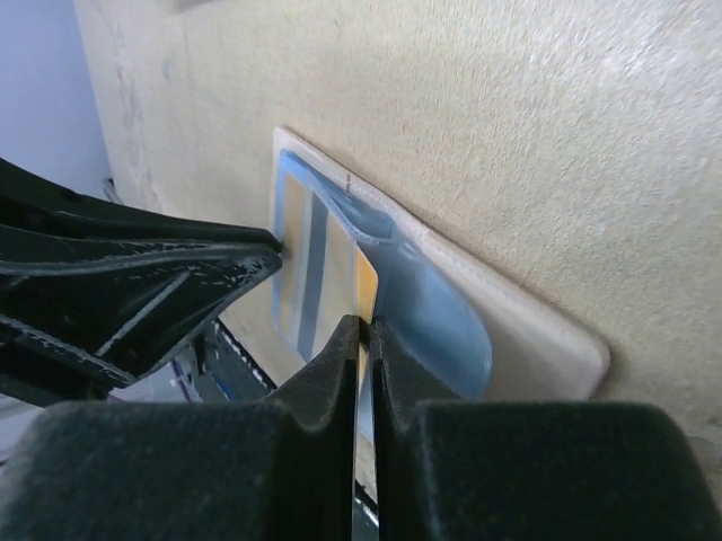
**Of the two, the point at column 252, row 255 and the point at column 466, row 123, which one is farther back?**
point at column 252, row 255

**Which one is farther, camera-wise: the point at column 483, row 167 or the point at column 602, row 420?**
point at column 483, row 167

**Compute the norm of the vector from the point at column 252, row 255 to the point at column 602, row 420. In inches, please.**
6.3

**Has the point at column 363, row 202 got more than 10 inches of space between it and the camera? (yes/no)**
No

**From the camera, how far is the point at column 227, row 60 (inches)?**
8.7

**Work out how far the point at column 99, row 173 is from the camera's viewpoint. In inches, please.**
24.9

